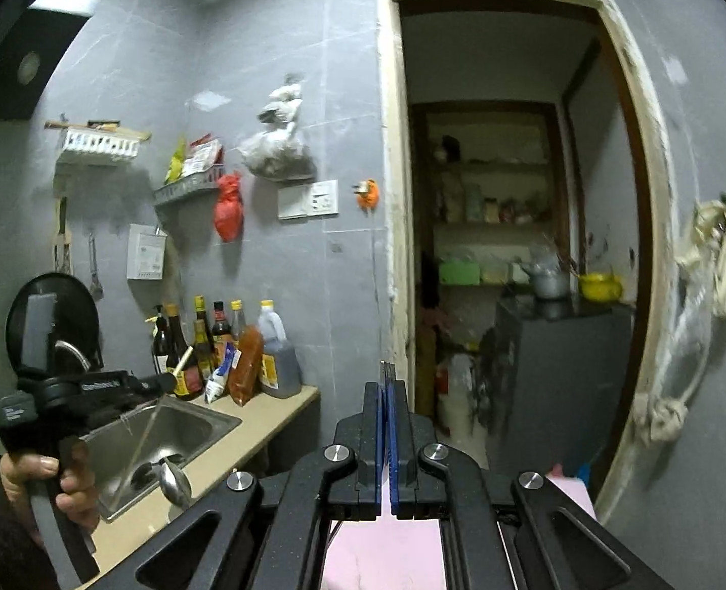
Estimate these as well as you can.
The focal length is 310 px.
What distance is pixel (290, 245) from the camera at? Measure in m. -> 0.799 metres
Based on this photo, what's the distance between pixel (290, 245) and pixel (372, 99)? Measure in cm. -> 43.8 centimetres
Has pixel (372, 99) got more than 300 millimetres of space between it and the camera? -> Yep
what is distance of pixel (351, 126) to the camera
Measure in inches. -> 27.6 inches
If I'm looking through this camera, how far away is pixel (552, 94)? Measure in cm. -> 142.3 centimetres
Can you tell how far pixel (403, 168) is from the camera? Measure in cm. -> 69.9 centimetres
